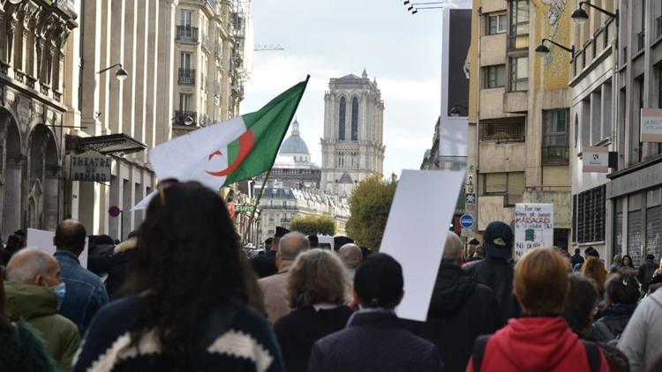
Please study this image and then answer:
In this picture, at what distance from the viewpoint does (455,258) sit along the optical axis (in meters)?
8.83

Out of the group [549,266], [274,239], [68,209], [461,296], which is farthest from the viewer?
[68,209]

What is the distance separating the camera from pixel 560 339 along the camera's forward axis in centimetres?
593

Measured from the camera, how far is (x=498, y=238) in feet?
32.4

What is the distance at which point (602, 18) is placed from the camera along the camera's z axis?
4041cm

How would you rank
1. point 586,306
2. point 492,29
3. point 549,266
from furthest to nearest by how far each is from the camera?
point 492,29
point 586,306
point 549,266

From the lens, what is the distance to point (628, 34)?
3459 centimetres

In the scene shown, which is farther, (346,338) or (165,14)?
(165,14)

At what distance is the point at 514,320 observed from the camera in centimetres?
600

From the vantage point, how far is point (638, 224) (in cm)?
3334

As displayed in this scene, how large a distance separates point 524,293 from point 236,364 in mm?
1894

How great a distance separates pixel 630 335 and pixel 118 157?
50.0m

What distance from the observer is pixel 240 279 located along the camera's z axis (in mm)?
4531

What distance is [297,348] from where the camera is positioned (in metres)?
7.76

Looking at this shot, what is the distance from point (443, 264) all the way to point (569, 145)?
42474 mm

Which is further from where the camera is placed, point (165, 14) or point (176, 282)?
point (165, 14)

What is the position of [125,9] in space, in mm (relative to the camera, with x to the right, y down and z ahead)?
(-8418, -7259, 61281)

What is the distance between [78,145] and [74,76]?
2.31 m

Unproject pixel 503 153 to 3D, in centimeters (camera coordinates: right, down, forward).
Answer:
(693, -129, 6000)

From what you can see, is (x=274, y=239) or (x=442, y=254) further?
(x=274, y=239)

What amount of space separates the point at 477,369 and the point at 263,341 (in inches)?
69.4

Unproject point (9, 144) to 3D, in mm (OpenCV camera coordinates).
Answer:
(-8668, -1130, 40250)

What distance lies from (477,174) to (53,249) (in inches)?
1955
